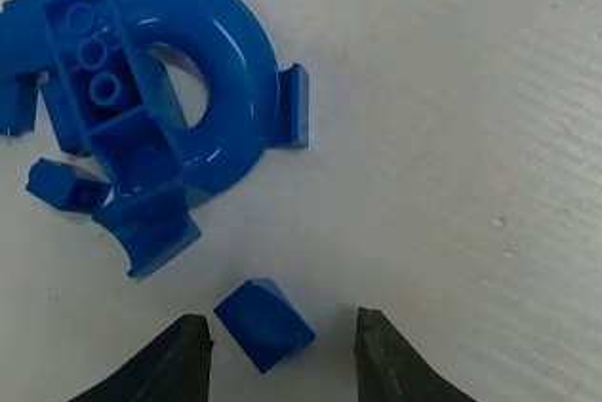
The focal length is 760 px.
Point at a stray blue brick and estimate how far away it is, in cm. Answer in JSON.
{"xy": [263, 322], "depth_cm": 14.5}
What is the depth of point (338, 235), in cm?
15.5
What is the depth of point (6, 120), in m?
0.165
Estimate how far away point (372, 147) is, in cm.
15.4
